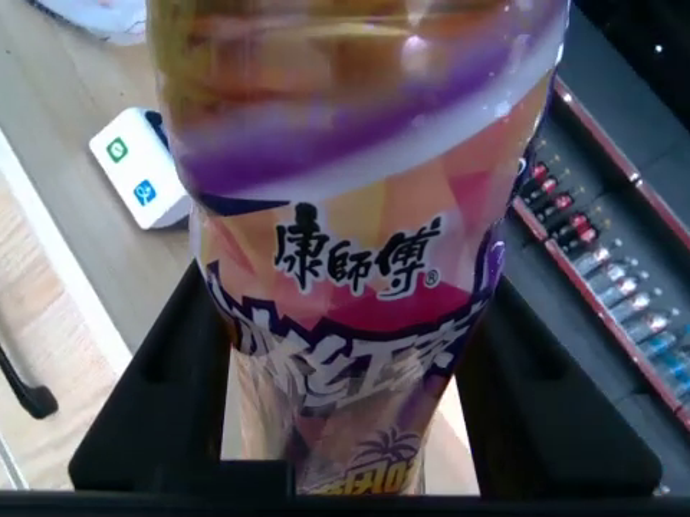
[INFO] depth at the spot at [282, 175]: 6.5 cm
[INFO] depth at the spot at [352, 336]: 8.0 cm
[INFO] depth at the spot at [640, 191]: 193.7 cm
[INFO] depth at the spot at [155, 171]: 37.0 cm
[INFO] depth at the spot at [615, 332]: 192.6 cm
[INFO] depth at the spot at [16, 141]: 33.0 cm
